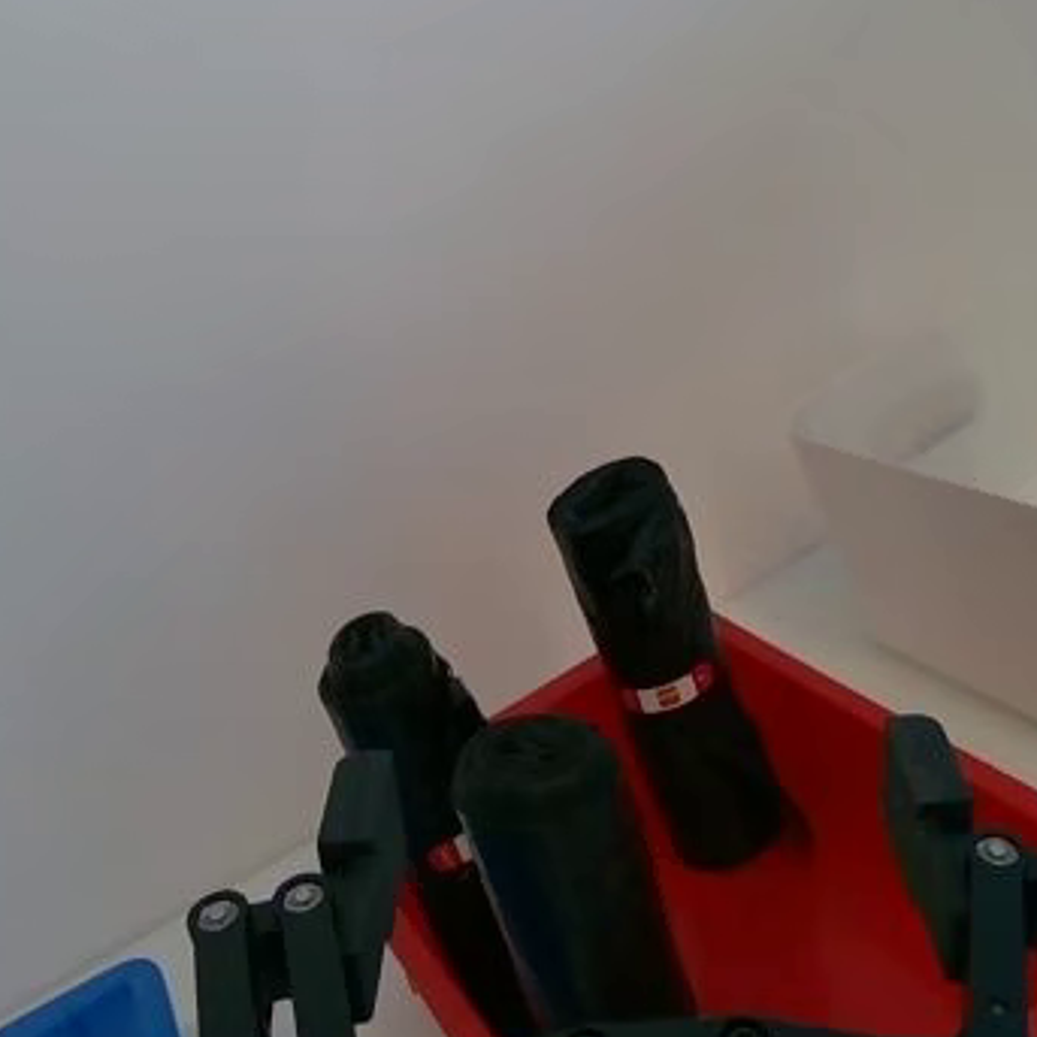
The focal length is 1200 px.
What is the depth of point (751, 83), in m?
0.586
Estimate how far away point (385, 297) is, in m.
0.517
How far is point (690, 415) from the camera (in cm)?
60.5
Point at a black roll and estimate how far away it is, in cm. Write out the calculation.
Pixel: (618, 521)
Opposite edges: (617, 685), (718, 646)
Size in the image = √((718 − 617)² + (685 − 646)²) = 108 px
Real size ≈ 3.8 cm
Depth = focal length × real size / size in the image = 1200 × 3.8 / 108 = 42.2 cm
